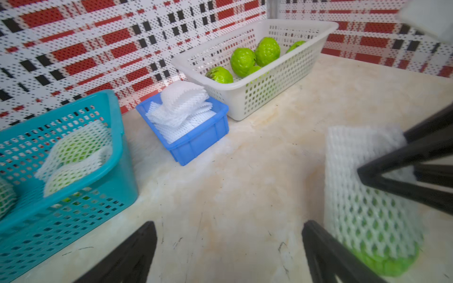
How far ahead of the fingertips, along the gripper's axis, is the custard apple at (387, 263)? Reply in plain English.
Projected onto the approach axis, the distance from the fingertips to the custard apple at (387, 263) comes to 0.7 centimetres.
How far left or right of the fingertips is the custard apple at (387, 263)? Reply in plain English.
To line the gripper up with the custard apple at (387, 263), it needs to move 12.3 centimetres to the right.
Looking through the gripper camera, what's the vertical distance between the gripper's aim line and the custard apple at (387, 263)? Reply in plain English.
To line the gripper up with the custard apple at (387, 263) in its own frame, it must move 4.8 centimetres down.
